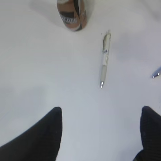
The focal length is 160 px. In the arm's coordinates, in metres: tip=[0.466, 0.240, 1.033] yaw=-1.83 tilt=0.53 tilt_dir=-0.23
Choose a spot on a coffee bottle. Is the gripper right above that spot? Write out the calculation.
Coffee bottle: at (71, 13)
Spot straight below the gripper: (101, 107)
Offset right in the image ~ -0.063 m
Offset up in the image ~ 0.188 m
Image right, in the arm's axes = (cos(yaw), sin(yaw)) = (cos(-1.83), sin(-1.83)) = (-0.256, -0.967)
Image up, in the arm's axes = (-sin(yaw), cos(yaw)) = (0.967, -0.256)
Move = offset right * image right + offset up * image up = -0.063 * (-0.256, -0.967) + 0.188 * (0.967, -0.256) = (0.198, 0.013) m
Goal = tip + move = (0.466, 0.240) + (0.198, 0.013) = (0.664, 0.253) m
Distance to move = sqrt(0.198**2 + 0.013**2) = 0.198 m
Lined up (within 0.02 m)? 0.198 >= 0.02, so no
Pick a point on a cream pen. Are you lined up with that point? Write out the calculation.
Cream pen: at (105, 58)
Spot straight below the gripper: (101, 107)
Offset right in the image ~ 0.008 m
Offset up in the image ~ 0.114 m
Image right, in the arm's axes = (cos(yaw), sin(yaw)) = (cos(-1.83), sin(-1.83)) = (-0.256, -0.967)
Image up, in the arm's axes = (-sin(yaw), cos(yaw)) = (0.967, -0.256)
Move = offset right * image right + offset up * image up = 0.008 * (-0.256, -0.967) + 0.114 * (0.967, -0.256) = (0.108, -0.037) m
Goal = tip + move = (0.466, 0.240) + (0.108, -0.037) = (0.574, 0.203) m
Distance to move = sqrt(0.108**2 + (-0.037)**2) = 0.114 m
Lined up (within 0.02 m)? 0.114 >= 0.02, so no
